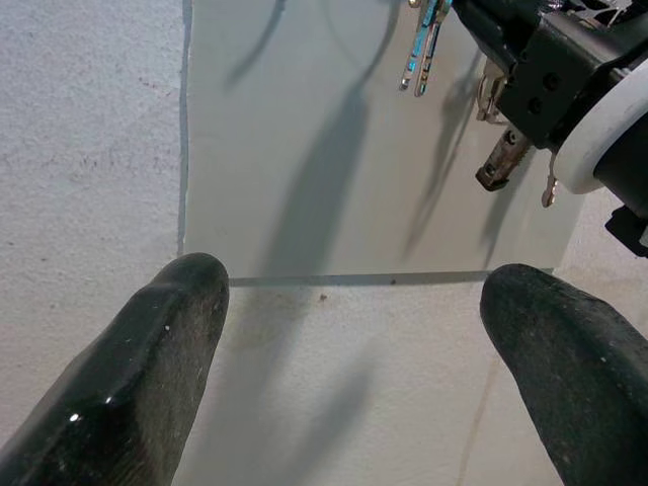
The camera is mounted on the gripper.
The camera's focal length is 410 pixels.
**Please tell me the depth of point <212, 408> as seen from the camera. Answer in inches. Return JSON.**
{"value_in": 11.3}

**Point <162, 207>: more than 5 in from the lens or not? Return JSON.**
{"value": true}

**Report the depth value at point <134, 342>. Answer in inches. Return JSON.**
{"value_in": 2.4}

